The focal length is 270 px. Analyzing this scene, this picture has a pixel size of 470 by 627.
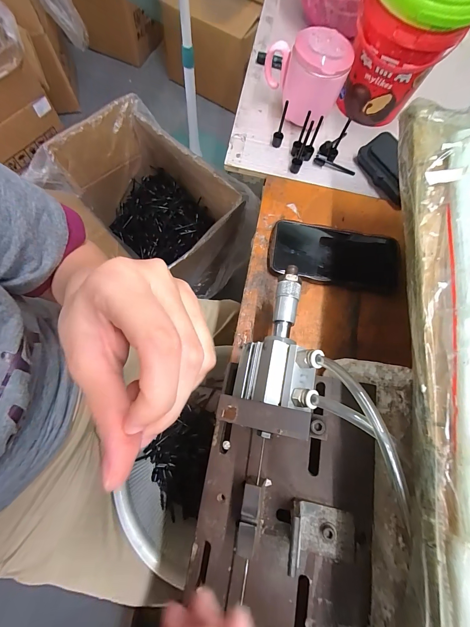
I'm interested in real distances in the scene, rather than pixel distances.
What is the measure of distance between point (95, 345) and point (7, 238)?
16.5 centimetres

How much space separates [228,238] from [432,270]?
2.111ft

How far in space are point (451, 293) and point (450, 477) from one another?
0.116 meters

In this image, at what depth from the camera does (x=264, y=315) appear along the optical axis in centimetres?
33.6

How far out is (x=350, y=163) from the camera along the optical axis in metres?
0.416

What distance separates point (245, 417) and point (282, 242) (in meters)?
0.227

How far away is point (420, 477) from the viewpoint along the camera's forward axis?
0.167 m

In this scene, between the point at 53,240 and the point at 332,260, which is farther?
the point at 332,260

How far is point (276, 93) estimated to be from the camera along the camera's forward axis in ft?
1.394

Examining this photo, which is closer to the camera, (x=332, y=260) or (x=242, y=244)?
(x=332, y=260)

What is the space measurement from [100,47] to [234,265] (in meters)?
1.579

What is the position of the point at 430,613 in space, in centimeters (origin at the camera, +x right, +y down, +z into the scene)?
(10.4, 15.9, 14.6)

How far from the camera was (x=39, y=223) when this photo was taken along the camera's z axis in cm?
23.9

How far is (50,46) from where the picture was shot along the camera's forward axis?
3.544 feet

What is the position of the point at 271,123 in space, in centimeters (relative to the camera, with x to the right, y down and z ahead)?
(5.5, -28.8, 41.7)

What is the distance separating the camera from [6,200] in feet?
0.702

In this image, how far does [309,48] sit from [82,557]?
744 millimetres

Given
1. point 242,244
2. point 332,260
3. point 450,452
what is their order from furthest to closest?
point 242,244 → point 332,260 → point 450,452

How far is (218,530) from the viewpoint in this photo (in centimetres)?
24.6

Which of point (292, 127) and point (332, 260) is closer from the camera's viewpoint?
point (332, 260)

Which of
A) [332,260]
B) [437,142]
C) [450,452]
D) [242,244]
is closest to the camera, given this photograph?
[450,452]

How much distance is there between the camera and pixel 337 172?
0.405 metres

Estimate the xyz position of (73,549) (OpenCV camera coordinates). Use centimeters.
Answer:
(-22.5, 32.9, 38.3)
